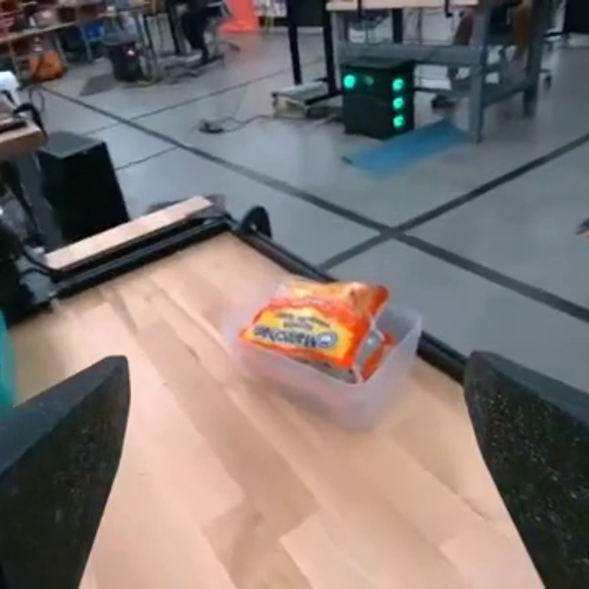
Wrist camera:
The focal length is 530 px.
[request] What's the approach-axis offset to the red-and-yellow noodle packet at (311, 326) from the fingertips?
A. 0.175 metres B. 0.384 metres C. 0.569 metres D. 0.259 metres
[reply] B
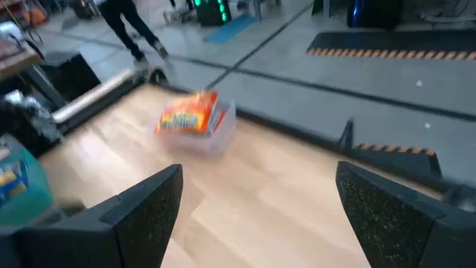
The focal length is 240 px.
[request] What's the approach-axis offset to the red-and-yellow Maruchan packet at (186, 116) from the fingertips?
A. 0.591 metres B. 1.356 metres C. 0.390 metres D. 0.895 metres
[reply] C
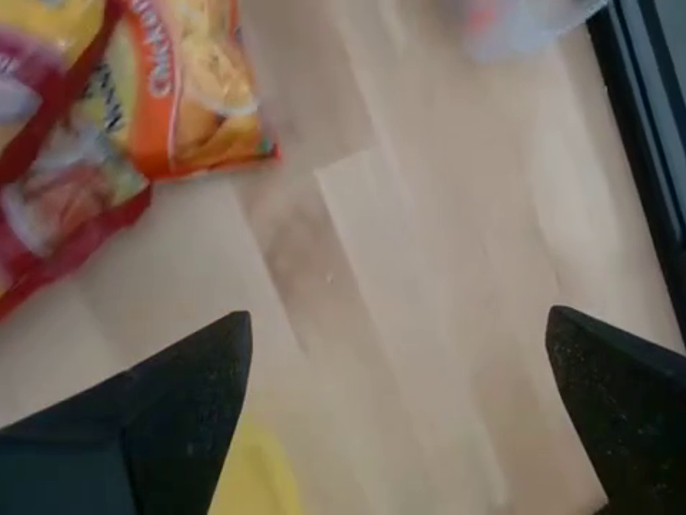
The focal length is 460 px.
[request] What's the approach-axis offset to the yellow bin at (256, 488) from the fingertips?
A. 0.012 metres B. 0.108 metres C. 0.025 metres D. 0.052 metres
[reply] B
